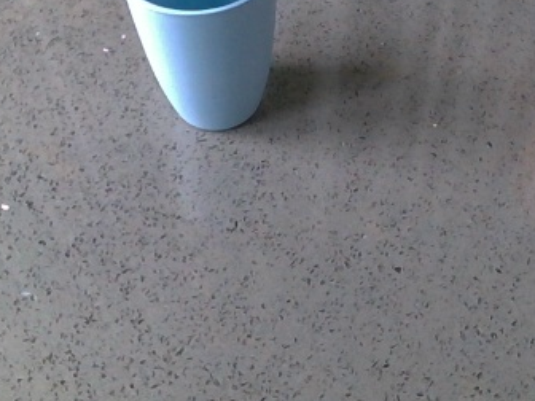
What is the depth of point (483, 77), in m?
0.413
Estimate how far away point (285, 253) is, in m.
0.329
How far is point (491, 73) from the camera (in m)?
0.415
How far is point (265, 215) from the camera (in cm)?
34.4
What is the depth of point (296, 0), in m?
0.458
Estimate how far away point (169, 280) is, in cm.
31.8
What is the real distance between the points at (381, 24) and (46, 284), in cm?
27.1
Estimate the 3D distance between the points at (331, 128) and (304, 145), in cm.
2.2
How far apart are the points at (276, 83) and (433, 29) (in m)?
0.124
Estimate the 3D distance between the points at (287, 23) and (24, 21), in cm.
18.6
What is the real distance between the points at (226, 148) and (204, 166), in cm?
1.7
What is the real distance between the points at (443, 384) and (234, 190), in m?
0.147
